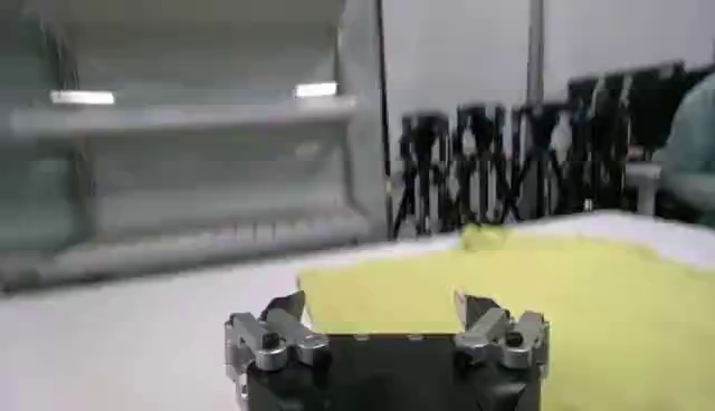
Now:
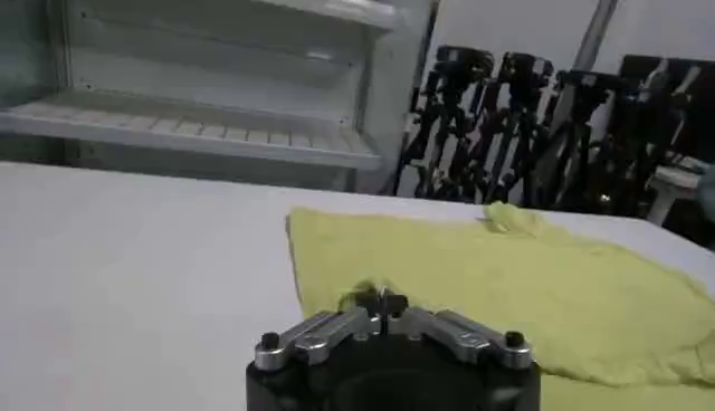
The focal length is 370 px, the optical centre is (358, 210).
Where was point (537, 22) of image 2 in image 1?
[481, 76]
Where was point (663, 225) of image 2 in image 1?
[655, 216]
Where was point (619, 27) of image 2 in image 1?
[553, 61]
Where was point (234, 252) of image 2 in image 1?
[258, 310]
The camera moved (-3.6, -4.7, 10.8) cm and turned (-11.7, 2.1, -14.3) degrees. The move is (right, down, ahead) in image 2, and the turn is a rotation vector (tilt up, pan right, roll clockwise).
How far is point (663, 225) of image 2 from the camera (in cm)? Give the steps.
Match in image 1: (655, 216)
Lens distortion: small
Without the rotation = (655, 216) rotated by (11.7, -2.1, 14.3) degrees = (632, 211)
Disparity in x = 632 − 663 = -31 px
Pixels from centre = 632 − 358 = 274 px
Depth = (focal length × move right − pixels from centre × move ahead) ÷ disparity = (370 × (-3.6) − 274 × 10.8) ÷ (-31) = (-1332 − 2959.2) ÷ (-31) = -4291.2 ÷ (-31) = 138.4 cm
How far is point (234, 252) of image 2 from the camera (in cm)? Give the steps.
Match in image 1: (258, 310)
Lens distortion: small
Without the rotation = (258, 310) rotated by (11.7, -2.1, 14.3) degrees = (234, 205)
Disparity in y = 205 − 252 = -47 px
Pixels from centre = 205 − 210 = -5 px
Depth = (focal length × move down − pixels from centre × move ahead) ÷ disparity = (370 × (-4.7) − (-5) × 10.8) ÷ (-47) = (-1739 − (-54)) ÷ (-47) = -1685 ÷ (-47) = 35.9 cm
